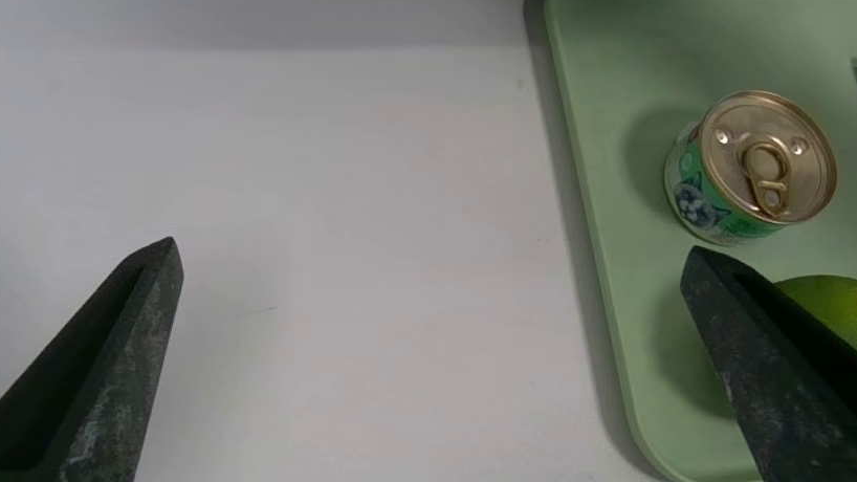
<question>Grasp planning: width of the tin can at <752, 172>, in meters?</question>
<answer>The tin can at <752, 172>: about 0.074 m.</answer>
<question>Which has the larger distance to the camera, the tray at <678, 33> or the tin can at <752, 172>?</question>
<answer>That would be the tray.</answer>
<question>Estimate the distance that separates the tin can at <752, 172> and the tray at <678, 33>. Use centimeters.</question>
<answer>About 10.6 cm, straight-line.</answer>
